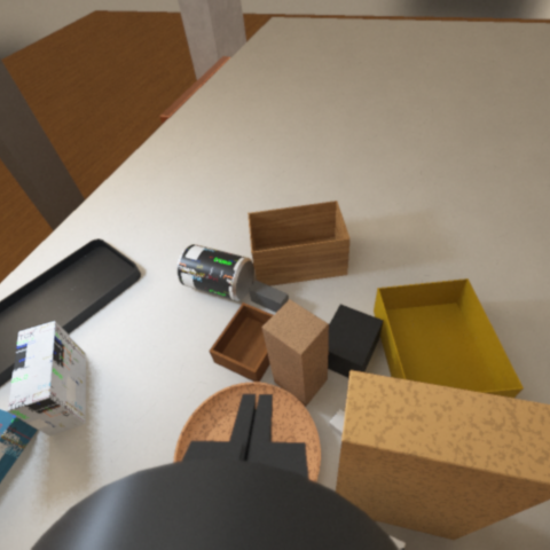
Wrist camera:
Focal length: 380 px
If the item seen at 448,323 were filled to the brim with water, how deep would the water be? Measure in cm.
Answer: 5.9 cm
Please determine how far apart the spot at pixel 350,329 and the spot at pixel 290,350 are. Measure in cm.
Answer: 14.1 cm
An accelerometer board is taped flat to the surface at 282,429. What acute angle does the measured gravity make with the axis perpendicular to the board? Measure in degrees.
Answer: 1 degree
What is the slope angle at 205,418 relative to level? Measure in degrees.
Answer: 28 degrees
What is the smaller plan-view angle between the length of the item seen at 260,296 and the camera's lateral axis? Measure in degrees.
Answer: 32 degrees
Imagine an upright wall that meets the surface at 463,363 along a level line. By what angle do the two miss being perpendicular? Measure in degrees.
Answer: 0 degrees
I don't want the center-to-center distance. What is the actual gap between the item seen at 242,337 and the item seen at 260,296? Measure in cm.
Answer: 2.4 cm
